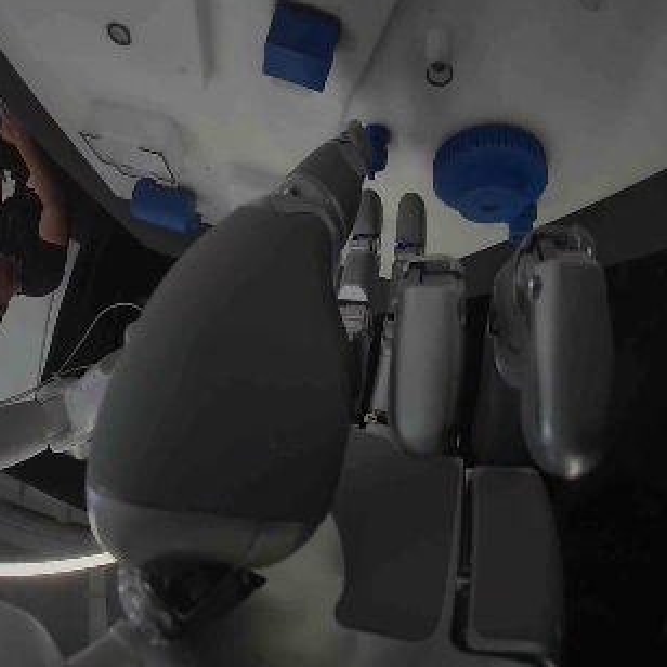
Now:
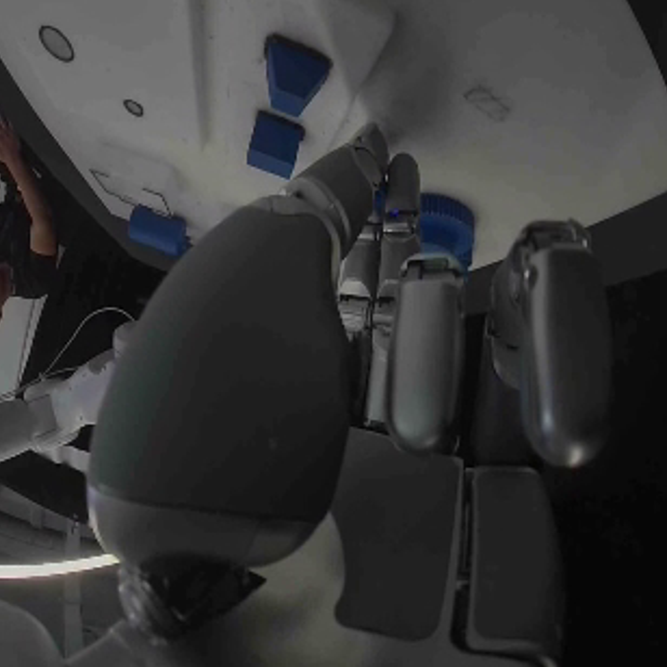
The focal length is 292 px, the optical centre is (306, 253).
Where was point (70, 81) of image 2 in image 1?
[45, 13]
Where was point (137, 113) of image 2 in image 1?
[124, 41]
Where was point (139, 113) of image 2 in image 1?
[126, 41]
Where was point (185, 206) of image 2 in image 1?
[191, 175]
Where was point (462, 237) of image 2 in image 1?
[533, 179]
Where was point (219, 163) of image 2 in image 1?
[229, 104]
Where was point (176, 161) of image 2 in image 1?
[177, 110]
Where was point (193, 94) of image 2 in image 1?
out of view
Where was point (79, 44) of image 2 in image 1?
out of view
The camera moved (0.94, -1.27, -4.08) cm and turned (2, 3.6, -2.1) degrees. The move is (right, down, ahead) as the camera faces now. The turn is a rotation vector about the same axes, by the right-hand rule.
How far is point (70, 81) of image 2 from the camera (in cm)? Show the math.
Match in image 1: (45, 13)
Lens distortion: too large to triangulate
Depth ≈ 12.1 cm
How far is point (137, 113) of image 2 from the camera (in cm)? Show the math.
Match in image 1: (124, 41)
Lens distortion: too large to triangulate
Depth ≈ 14.1 cm
